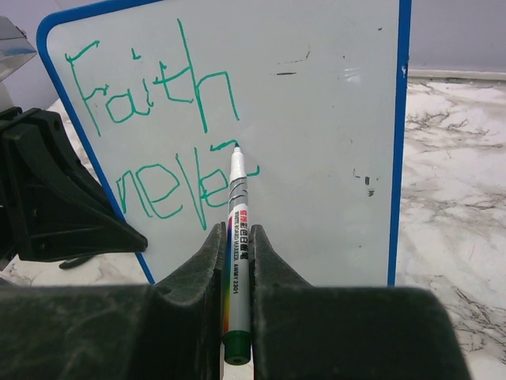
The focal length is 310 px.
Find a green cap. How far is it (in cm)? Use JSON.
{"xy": [236, 340], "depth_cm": 8.9}
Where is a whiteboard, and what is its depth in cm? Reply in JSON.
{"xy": [164, 82], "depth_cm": 18.6}
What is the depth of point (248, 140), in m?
0.201
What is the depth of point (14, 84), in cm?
65.6
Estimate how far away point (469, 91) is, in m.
0.465
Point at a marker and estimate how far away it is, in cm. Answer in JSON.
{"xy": [236, 313], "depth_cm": 9.5}
